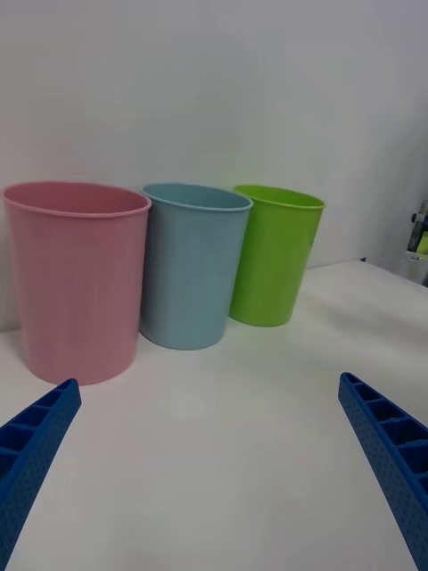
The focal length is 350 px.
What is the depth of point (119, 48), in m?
0.460
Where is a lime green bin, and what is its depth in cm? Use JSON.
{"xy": [280, 235], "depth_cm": 56.8}
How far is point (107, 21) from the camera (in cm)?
43.9
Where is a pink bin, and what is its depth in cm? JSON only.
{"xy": [78, 268], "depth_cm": 38.0}
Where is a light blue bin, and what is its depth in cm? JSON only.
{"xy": [193, 248], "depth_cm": 47.0}
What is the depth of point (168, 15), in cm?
47.6
